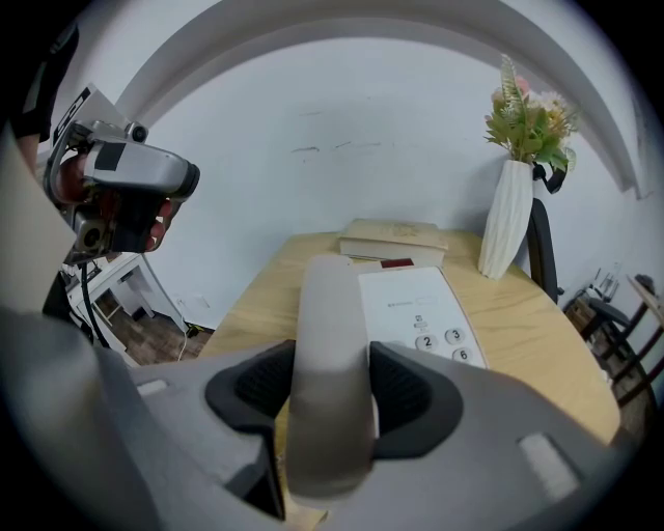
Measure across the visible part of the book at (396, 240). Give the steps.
Real size ≈ 21.8 cm
Edge pixels: (339, 235), (447, 245)
Size in the image = √((447 - 339)² + (245 - 235)²) = 108 px
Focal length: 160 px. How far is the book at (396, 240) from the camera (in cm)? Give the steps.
Distance = focal length · real size / size in the image = 160 · 21.8 / 108 = 32.3 cm
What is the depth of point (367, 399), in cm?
8.6
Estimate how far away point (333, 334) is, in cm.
10.9
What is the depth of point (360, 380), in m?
0.09
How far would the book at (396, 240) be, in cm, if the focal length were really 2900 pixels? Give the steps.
Distance = focal length · real size / size in the image = 2900 · 21.8 / 108 = 585.4 cm
